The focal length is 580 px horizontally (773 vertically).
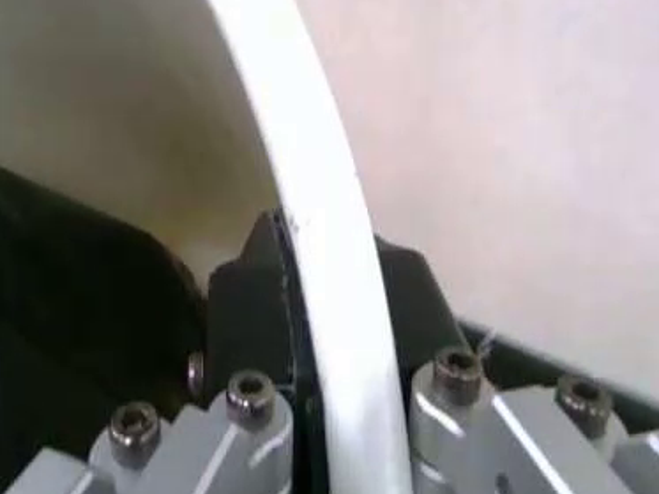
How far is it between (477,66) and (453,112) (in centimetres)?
3.1

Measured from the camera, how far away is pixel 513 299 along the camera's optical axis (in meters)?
0.464

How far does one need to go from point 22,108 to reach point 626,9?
0.293m

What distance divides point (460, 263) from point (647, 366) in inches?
5.52

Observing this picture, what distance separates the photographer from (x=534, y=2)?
330mm

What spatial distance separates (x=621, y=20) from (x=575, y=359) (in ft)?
0.726

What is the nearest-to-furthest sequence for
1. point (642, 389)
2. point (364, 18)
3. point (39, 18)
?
point (39, 18) → point (364, 18) → point (642, 389)

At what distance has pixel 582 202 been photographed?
1.292ft

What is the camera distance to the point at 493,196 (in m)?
0.414

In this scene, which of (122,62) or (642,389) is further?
(642,389)

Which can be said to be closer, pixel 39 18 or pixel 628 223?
pixel 39 18

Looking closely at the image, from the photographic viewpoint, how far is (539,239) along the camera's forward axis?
1.387 feet

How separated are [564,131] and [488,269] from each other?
0.110m

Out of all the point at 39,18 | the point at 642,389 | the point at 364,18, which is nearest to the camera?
the point at 39,18

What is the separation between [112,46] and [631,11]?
0.885 feet

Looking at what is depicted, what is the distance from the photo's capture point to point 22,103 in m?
0.184

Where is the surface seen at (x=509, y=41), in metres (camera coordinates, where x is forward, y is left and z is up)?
(0.347, -0.101, 0.088)

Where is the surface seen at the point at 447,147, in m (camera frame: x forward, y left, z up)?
(0.404, -0.078, 0.051)

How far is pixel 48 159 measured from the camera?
197mm

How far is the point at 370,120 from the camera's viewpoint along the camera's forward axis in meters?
0.414

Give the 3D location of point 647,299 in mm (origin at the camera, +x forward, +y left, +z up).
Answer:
(421, -209, -26)

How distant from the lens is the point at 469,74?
36.8 cm
